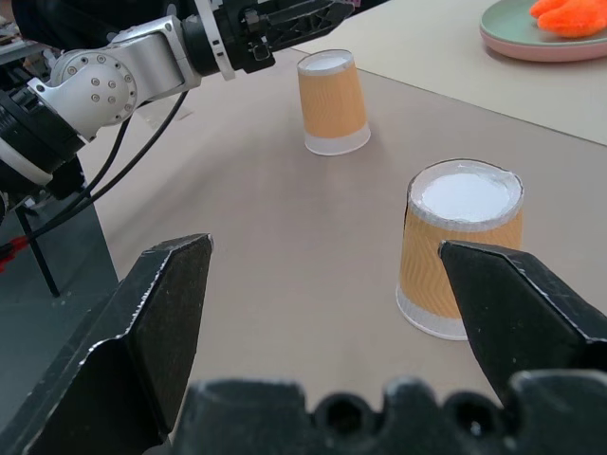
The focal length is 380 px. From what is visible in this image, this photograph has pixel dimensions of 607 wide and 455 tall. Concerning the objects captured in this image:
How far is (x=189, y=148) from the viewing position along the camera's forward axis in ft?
1.50

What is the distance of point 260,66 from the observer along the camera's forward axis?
0.33 m

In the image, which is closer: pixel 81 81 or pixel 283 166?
pixel 81 81

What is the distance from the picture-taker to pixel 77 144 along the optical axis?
0.30m

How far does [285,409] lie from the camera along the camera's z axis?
47 mm

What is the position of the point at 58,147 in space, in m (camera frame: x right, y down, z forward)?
(-0.185, -0.059, 0.288)

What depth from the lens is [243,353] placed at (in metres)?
0.23

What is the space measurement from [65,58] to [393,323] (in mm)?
307

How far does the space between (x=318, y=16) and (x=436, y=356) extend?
0.875 feet

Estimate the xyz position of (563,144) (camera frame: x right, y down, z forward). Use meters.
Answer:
(0.230, -0.069, 0.322)

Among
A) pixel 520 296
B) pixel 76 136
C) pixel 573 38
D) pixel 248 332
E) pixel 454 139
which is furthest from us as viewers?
pixel 573 38

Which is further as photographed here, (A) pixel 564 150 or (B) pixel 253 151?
(B) pixel 253 151

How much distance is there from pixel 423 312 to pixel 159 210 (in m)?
0.27

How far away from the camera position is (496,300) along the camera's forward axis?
0.08 metres

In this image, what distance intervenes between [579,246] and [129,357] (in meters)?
0.28

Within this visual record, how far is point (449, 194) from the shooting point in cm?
18.8

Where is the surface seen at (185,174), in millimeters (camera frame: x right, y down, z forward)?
(-124, -54, 412)

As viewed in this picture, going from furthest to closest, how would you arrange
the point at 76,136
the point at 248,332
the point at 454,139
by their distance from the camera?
the point at 454,139, the point at 76,136, the point at 248,332

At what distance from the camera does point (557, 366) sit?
6.2cm

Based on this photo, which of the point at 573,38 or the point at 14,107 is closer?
the point at 14,107

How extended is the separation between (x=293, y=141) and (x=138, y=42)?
0.600 feet

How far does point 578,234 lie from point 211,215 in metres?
0.29

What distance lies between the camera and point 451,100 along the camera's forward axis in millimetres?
419
